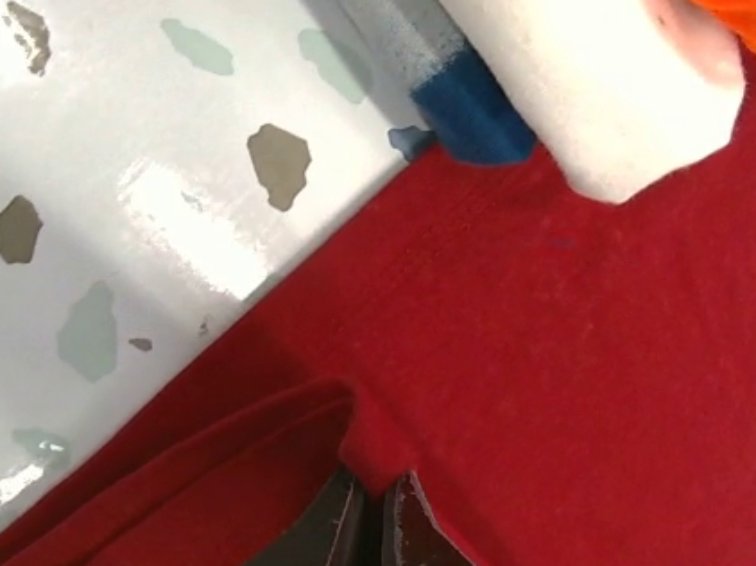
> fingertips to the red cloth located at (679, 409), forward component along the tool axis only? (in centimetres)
Approx. 7.8 cm.
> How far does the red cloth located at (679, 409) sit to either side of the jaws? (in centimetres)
10.7 cm to the right, approximately.
